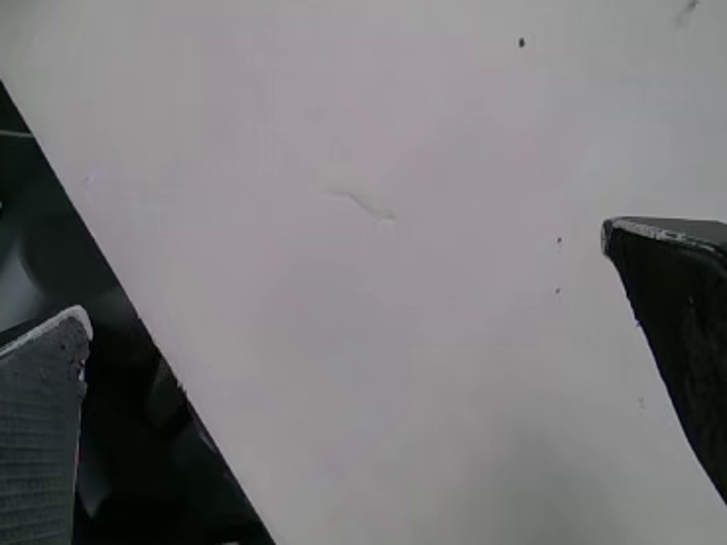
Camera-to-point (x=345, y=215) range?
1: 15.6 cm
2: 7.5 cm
1
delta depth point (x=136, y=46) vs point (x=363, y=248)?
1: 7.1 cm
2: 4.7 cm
2
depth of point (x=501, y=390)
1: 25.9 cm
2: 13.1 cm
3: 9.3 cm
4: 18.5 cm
2
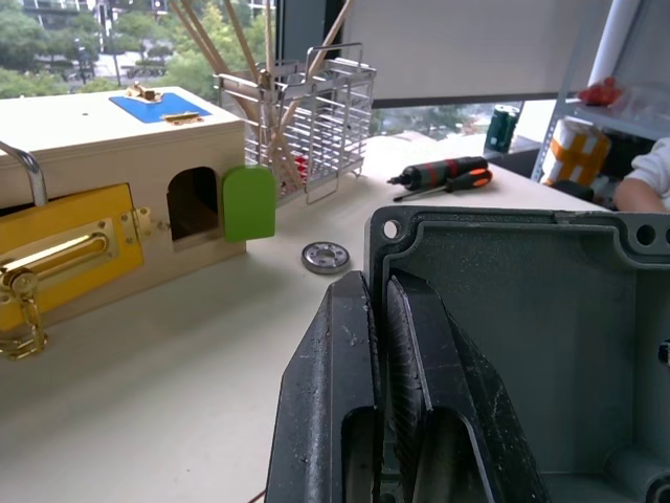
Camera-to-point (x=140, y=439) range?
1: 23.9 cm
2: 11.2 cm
1
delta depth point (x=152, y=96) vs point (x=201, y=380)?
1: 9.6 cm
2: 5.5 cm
1
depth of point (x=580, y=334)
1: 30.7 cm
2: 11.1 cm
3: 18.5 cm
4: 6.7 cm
2
